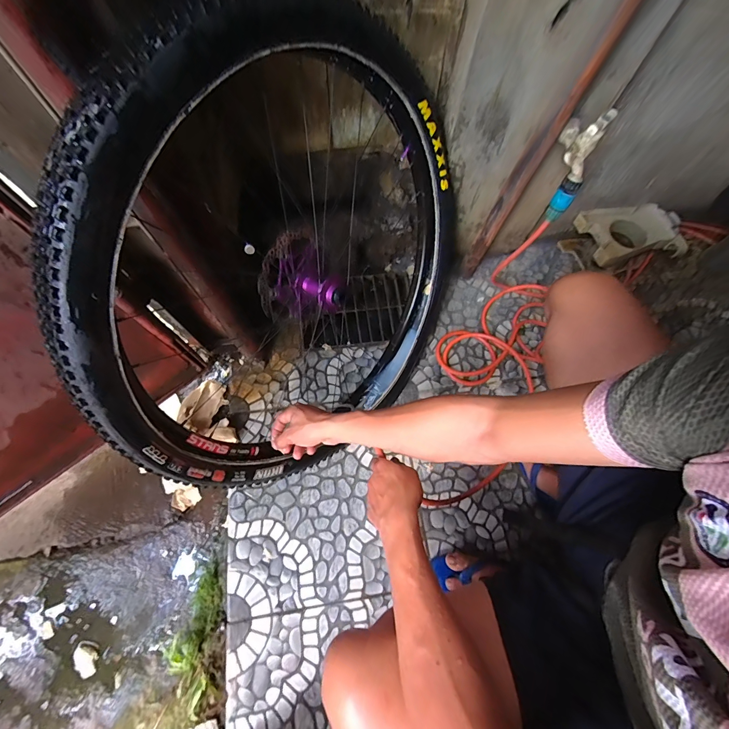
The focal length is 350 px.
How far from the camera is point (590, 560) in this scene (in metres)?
0.45

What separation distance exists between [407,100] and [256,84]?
25.5 cm

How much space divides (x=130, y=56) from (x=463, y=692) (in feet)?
1.95

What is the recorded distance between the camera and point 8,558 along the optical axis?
68.5cm

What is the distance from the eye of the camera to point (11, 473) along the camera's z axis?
2.093ft

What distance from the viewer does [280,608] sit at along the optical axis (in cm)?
65.4

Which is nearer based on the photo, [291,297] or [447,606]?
[447,606]

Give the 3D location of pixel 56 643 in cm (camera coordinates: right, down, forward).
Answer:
(-57.8, 52.4, 64.8)

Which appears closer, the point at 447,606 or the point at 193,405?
the point at 447,606

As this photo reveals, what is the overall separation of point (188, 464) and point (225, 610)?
37.6 centimetres

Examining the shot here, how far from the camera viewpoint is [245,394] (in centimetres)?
81.3

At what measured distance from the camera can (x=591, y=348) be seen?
61.9 centimetres

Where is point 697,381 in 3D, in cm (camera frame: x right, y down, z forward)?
(21.4, 1.1, 22.2)

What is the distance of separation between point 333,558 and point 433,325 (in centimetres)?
59.5

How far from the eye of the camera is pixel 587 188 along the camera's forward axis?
87.3cm

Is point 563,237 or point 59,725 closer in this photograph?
point 59,725

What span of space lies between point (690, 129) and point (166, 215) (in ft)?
3.42

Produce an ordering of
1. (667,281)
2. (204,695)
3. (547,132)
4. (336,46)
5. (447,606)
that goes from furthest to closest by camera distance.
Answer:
(667,281), (204,695), (547,132), (336,46), (447,606)

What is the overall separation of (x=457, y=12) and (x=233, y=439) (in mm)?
849

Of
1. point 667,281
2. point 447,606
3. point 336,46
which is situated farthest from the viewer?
point 667,281

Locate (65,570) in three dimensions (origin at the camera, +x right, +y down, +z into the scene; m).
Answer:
(-0.594, 0.409, 0.686)

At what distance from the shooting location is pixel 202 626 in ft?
2.14

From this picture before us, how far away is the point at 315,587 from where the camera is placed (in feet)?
2.20
